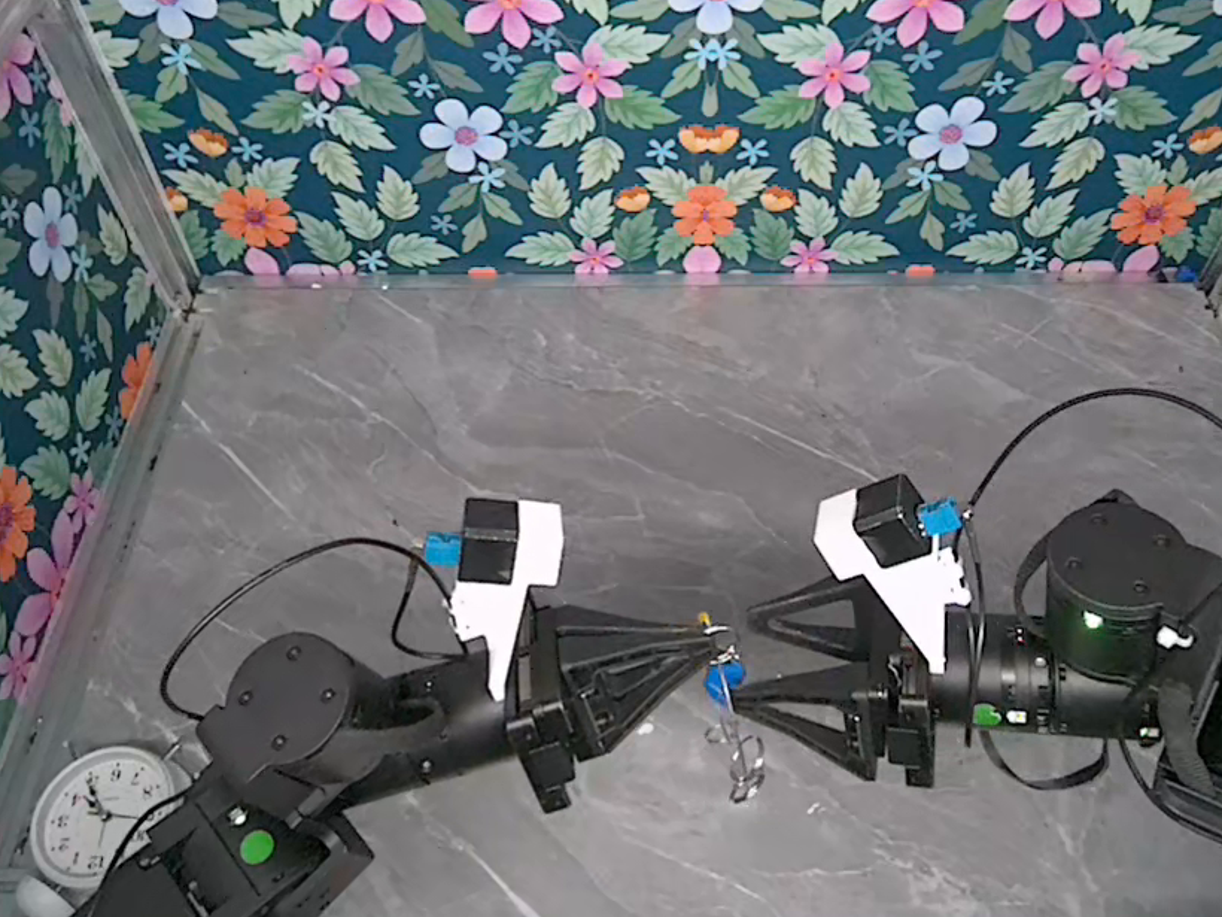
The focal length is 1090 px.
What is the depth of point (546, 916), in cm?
82.4
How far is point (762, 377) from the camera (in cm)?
115.0
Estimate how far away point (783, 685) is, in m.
0.537
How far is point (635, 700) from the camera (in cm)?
55.1
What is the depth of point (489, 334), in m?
1.186
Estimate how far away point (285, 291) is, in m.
1.247
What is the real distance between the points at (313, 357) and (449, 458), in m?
0.215
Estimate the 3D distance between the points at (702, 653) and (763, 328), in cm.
68.9
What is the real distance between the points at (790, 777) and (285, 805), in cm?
49.8
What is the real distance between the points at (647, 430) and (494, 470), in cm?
15.9
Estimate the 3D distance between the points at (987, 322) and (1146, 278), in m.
0.227
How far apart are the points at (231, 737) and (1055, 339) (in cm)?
96.8
